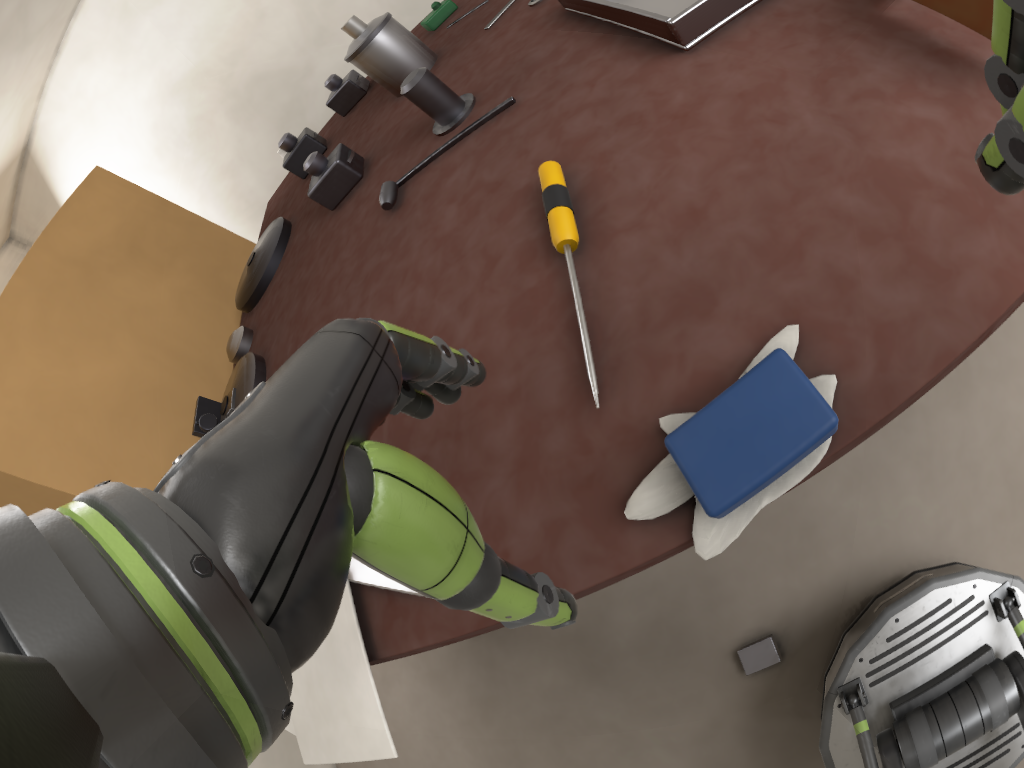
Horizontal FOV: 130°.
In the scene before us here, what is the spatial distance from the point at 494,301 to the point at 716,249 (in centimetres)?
27.1

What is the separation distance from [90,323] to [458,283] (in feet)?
4.531

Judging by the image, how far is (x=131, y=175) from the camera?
1.603m

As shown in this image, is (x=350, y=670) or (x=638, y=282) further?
(x=350, y=670)

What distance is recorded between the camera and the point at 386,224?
0.823 meters

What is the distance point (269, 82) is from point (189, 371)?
1.412 meters

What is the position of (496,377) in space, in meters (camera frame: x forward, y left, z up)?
(0.503, 0.017, 0.007)

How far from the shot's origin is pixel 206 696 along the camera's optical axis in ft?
0.133

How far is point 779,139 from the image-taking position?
35.6 centimetres

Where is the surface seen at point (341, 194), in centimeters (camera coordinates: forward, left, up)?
(103.8, 44.0, 48.9)

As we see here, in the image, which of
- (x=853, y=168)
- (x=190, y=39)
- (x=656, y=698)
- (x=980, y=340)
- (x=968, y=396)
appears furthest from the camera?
(x=190, y=39)

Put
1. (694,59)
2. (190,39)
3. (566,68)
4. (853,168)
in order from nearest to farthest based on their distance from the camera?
(853,168)
(694,59)
(566,68)
(190,39)

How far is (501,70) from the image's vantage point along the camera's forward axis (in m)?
0.767

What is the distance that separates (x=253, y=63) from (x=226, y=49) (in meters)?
0.160

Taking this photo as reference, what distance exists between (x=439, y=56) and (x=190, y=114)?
4.879ft

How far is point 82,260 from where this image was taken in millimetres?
1060

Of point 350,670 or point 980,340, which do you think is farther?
point 350,670

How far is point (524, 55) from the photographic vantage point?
734mm

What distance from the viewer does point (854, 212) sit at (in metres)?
0.293

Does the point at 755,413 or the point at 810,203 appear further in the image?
the point at 810,203

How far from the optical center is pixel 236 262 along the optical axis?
174.9 centimetres

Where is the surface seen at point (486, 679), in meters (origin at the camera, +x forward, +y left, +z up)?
(1.259, 0.083, -0.967)

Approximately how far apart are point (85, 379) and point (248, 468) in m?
1.519
